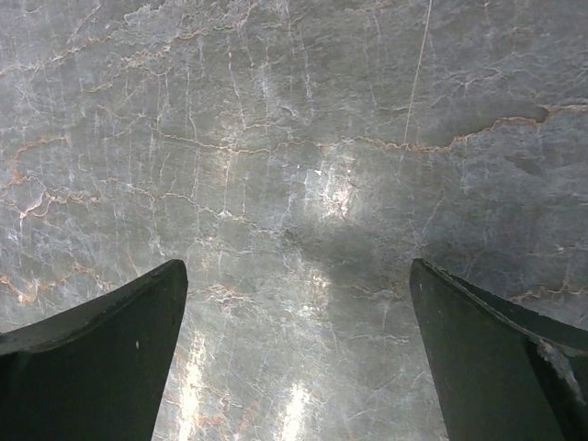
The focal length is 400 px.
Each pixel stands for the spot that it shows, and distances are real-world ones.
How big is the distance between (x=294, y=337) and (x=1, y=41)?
0.914ft

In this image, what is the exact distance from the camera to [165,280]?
0.414 feet

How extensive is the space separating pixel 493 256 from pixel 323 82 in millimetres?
94

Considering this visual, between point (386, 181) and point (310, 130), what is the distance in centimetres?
3.9

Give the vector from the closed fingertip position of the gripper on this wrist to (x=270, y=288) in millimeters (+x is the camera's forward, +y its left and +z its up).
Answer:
(39, 13, -15)

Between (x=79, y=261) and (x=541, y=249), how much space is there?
0.26 meters

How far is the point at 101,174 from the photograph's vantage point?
0.24 meters

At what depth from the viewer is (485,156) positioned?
5.35 inches

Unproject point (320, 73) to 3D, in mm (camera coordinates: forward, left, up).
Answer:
(162, -11, 60)

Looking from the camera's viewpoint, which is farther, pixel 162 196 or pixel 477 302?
pixel 162 196

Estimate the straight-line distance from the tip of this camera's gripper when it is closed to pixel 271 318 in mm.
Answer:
52

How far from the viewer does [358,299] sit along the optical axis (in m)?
0.17

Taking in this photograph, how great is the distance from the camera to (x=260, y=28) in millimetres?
173

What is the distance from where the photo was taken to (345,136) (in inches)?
6.30

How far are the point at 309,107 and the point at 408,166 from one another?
4.9 cm

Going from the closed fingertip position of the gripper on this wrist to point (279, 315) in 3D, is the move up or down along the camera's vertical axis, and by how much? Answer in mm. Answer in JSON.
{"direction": "down", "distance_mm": 28}

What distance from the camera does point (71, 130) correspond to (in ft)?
0.81

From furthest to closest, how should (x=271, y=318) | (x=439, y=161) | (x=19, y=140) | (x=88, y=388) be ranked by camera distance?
(x=19, y=140), (x=271, y=318), (x=439, y=161), (x=88, y=388)

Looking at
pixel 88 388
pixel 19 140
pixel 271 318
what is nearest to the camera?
pixel 88 388

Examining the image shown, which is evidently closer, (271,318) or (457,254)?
(457,254)

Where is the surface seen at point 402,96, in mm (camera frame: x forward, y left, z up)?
(147, -41, 46)

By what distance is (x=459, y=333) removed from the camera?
103 mm

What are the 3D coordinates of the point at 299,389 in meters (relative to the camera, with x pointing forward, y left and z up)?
(0.187, -0.003, -0.080)

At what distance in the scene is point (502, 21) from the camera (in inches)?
5.05

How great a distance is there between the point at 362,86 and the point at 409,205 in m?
0.05

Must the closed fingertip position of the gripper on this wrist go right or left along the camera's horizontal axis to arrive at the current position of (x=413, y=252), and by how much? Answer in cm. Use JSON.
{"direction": "right", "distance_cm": 4.5}

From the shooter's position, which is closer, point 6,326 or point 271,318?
point 271,318
